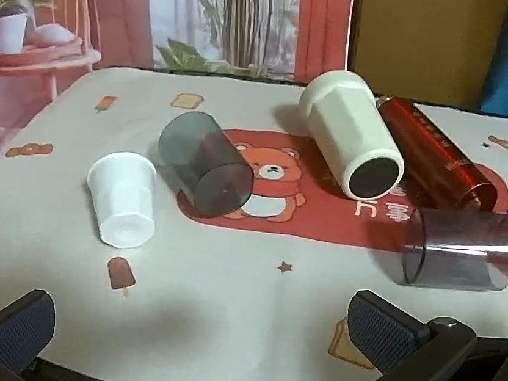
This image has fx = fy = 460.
**Measured against the dark red cylinder, does the small white cup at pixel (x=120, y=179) sit left or right in the frame?**
left

**The small white cup narrower than 0.1 m?**
yes

